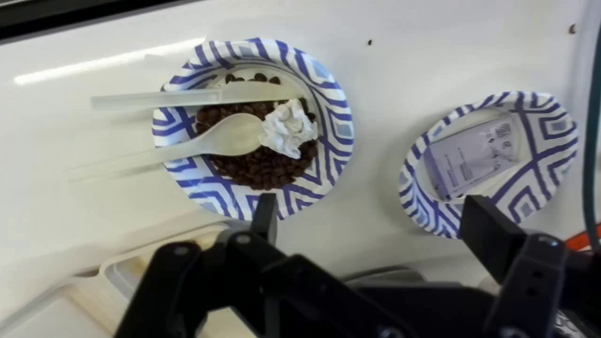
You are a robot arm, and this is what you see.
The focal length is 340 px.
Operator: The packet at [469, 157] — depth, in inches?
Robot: 12.6 inches
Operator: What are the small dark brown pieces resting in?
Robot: The small dark brown pieces are in a blue-and-white patterned bowl.
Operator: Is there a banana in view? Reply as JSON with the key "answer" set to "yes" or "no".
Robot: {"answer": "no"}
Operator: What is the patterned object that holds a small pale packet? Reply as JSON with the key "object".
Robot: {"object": "bowl"}
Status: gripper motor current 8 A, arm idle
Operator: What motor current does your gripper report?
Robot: My gripper reports a motor current of 8 A.
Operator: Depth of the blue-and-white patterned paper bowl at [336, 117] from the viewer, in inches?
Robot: 10.1 inches
